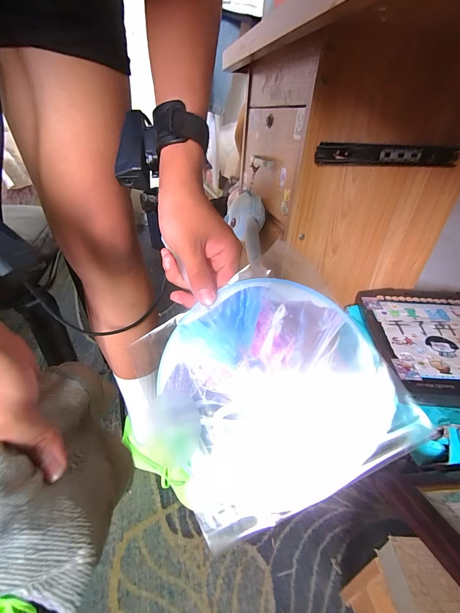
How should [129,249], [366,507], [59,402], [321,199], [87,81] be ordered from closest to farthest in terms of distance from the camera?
[59,402] → [87,81] → [129,249] → [321,199] → [366,507]

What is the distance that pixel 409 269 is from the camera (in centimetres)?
58.4

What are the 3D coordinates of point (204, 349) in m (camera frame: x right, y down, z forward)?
(-0.022, 0.038, 0.247)

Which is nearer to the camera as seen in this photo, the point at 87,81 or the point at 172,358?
the point at 172,358

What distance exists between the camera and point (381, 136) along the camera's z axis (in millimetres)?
421

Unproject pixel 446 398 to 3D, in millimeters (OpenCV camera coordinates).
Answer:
(291, 124, 380)

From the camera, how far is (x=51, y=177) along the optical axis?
308 mm

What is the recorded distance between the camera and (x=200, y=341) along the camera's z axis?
9.85 inches

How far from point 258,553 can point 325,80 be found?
72.7 cm

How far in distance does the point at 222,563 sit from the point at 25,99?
68.4cm

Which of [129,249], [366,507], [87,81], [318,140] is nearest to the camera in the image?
[87,81]

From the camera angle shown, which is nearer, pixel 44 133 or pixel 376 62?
pixel 44 133

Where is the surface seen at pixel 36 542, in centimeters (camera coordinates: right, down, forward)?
(-10.6, 12.9, 15.5)

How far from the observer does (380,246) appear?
0.54 metres

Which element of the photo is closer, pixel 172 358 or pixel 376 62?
pixel 172 358

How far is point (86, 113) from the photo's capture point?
11.42 inches

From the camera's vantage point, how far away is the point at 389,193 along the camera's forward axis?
0.48 meters

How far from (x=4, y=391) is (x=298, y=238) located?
0.44m

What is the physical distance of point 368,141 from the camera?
0.42 m

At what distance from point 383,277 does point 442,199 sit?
0.17m

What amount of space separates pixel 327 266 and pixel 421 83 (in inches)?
11.38

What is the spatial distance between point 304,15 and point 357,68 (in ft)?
0.44

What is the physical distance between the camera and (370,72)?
14.84 inches
